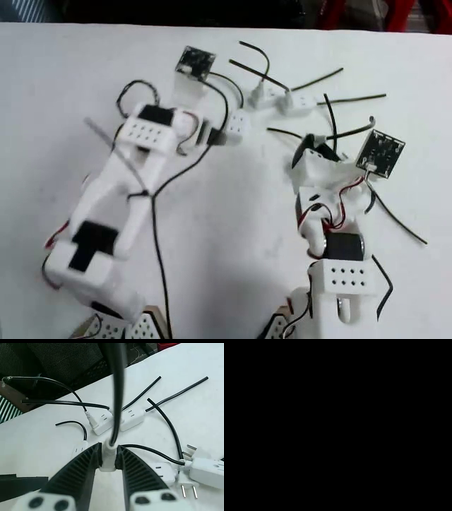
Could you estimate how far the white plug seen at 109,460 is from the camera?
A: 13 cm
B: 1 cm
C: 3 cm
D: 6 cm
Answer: A
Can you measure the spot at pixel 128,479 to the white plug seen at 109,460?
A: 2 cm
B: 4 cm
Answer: B
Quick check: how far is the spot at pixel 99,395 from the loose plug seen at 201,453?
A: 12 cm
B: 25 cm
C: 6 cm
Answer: B
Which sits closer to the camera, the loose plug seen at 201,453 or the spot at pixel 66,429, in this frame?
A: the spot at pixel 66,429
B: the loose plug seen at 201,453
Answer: B
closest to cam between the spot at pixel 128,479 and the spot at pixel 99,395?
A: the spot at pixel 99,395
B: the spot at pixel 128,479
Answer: B
